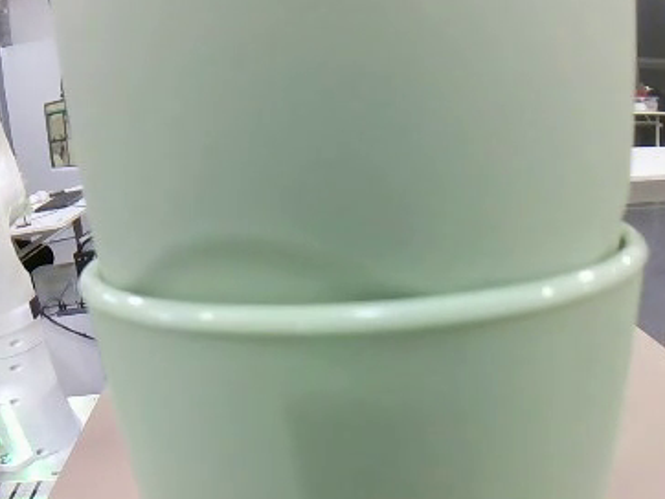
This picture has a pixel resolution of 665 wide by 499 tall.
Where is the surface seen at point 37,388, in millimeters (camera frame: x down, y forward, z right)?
(176, 797, -393)

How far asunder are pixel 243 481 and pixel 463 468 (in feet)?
0.08

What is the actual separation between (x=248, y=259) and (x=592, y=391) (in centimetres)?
4.1

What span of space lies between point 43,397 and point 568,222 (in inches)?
34.27

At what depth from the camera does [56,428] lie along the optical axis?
32.03 inches

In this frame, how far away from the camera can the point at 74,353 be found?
244.7 cm

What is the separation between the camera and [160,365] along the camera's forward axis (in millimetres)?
67

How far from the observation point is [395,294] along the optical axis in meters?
0.06

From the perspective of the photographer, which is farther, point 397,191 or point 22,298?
point 22,298

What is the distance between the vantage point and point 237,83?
5.8 centimetres

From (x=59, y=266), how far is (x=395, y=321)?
2.74m

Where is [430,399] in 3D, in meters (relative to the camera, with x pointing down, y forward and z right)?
(0.014, 0.062, 0.010)

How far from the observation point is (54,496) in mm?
488

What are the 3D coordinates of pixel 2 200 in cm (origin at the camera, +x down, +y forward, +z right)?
(-6.8, 73.5, -40.3)

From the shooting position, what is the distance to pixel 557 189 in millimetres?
62

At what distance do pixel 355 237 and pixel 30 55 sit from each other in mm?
6363

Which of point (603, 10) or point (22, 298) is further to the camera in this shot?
point (22, 298)

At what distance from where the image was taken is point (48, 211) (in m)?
2.68

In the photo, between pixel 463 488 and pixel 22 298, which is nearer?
pixel 463 488

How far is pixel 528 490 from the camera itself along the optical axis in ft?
0.22

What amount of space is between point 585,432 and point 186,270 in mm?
48
